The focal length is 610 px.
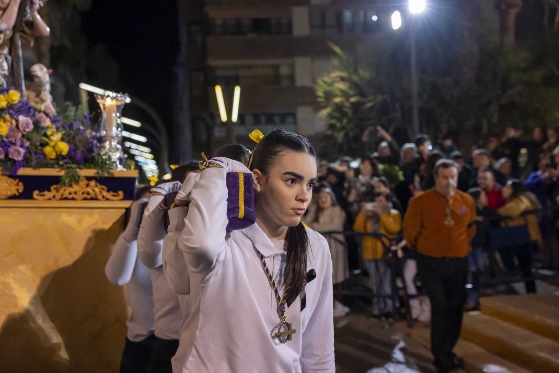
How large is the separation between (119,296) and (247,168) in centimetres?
294

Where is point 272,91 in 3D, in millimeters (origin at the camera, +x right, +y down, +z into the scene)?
(-421, -5643, 36219)

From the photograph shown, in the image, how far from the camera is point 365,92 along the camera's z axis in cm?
2411

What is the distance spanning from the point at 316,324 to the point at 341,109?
2217 cm

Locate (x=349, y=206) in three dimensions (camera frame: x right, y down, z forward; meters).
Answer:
(1.23, 0.34, 10.71)

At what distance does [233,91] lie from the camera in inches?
451

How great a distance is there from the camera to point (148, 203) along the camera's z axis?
3328mm

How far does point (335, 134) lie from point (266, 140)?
874 inches

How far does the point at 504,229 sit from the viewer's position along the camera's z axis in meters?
8.86

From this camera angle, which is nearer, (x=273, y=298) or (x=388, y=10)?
(x=273, y=298)

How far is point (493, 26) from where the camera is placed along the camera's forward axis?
21.5m

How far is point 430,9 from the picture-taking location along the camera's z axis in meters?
22.8

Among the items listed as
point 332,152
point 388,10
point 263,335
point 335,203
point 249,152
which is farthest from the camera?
point 388,10

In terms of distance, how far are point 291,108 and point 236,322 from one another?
3432 cm

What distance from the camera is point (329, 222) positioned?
9.56m

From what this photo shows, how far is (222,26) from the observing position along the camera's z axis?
36844 millimetres

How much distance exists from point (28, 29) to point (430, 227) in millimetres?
4534

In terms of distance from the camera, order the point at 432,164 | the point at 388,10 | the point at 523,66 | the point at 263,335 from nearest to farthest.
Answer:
1. the point at 263,335
2. the point at 432,164
3. the point at 523,66
4. the point at 388,10

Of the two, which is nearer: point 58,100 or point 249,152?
point 249,152

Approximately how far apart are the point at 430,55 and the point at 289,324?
68.3 ft

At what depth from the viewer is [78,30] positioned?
28.6 m

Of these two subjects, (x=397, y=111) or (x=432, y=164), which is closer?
(x=432, y=164)

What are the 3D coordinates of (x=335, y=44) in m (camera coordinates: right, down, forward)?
(3.35, -8.55, 36.50)
